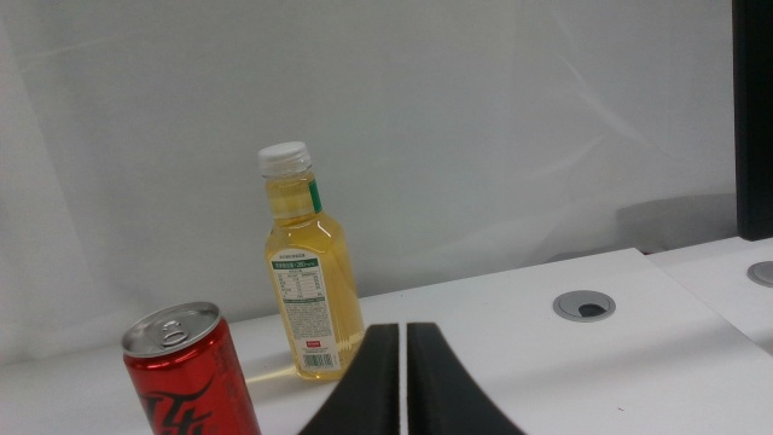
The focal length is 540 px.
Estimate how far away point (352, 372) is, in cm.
9.3
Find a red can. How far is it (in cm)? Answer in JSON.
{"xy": [181, 361], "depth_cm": 30.7}
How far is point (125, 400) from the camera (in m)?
0.502
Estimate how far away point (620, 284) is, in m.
0.550
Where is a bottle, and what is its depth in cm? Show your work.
Pixel: (307, 251)
Edges: (269, 271), (347, 251)
Size in the image = √((347 - 269)² + (271 - 251)²) = 81 px
True size ≈ 6.6 cm
Depth = focal length × true size / size in the image = 540 × 6.6 / 81 = 44.0 cm
